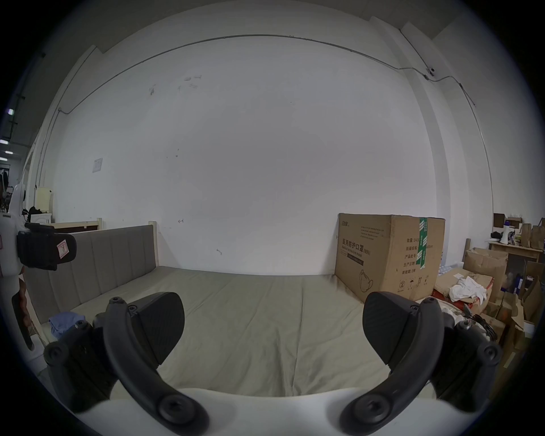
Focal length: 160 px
How far is the spot at pixel (377, 162) from where the picture was taken?
The spot at pixel (377, 162) has a depth from the camera of 116.7 centimeters.
How far is the spot at pixel (168, 194) from where the picture was taken?
The spot at pixel (168, 194) has a depth from the camera of 114.6 centimeters.
How far is the spot at pixel (240, 321) from where the picture was taken?
The spot at pixel (240, 321) has a depth from the camera of 59.4 centimeters.
How far is the spot at pixel (389, 198) from where the picture was taken?
The spot at pixel (389, 198) has a depth from the camera of 118.0 centimeters.
How far is the spot at pixel (212, 298) from where the picture was taken?
The spot at pixel (212, 298) has a depth from the camera of 76.5 centimeters.
How far is the spot at pixel (195, 202) from where the picture was taken?
The spot at pixel (195, 202) has a depth from the camera of 115.8 centimeters.
